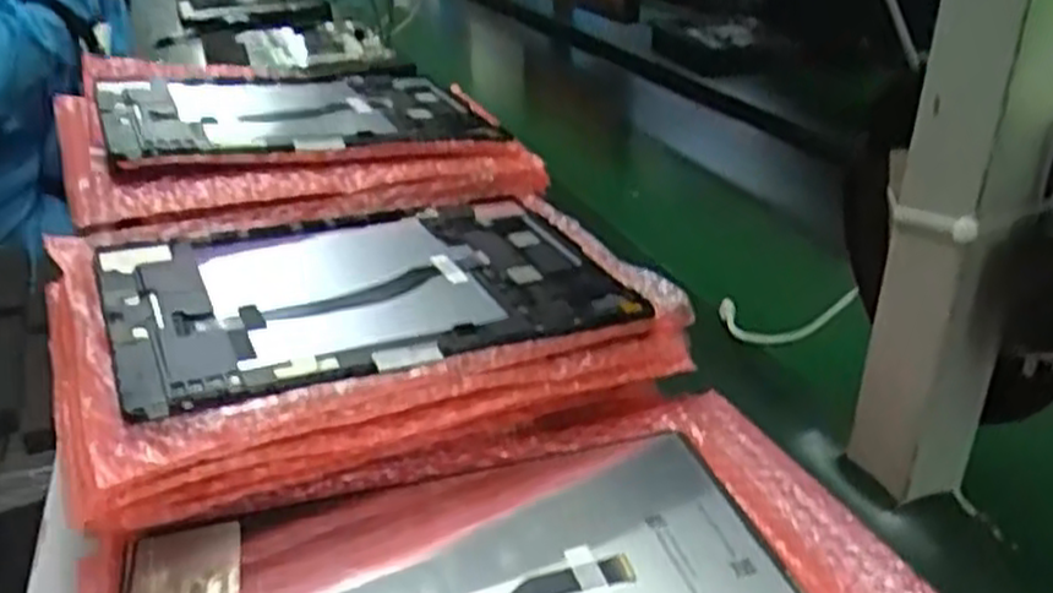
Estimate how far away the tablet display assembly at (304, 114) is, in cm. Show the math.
Opposite edges: (104, 138), (502, 127)
Physical span ~ 27.8 cm
Span in pixels = sqrt((502 - 104)**2 + (138 - 127)**2) = 398 px
Focal length ~ 890 px
Depth = focal length * physical span / span in pixels = 890 * 27.8 / 398 = 62.2 cm
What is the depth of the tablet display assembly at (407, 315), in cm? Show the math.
Opposite edges: (117, 395), (642, 297)
Physical span ~ 27.6 cm
Span in pixels = sqrt((642 - 117)**2 + (395 - 297)**2) = 534 px
Depth = focal length * physical span / span in pixels = 890 * 27.6 / 534 = 46.0 cm
